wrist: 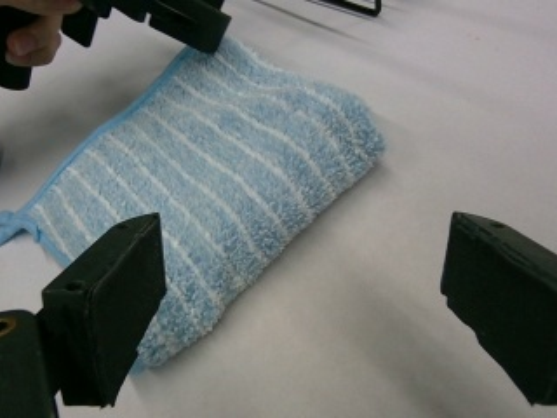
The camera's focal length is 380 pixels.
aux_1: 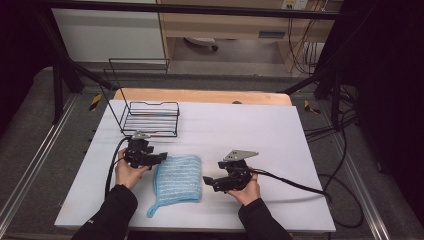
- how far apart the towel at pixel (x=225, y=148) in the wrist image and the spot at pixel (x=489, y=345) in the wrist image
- 140 mm
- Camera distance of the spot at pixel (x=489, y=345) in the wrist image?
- 82 mm
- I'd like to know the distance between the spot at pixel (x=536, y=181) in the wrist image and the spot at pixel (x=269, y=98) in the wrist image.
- 128 mm
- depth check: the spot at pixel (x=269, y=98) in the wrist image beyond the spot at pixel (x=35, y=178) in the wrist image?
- Nope
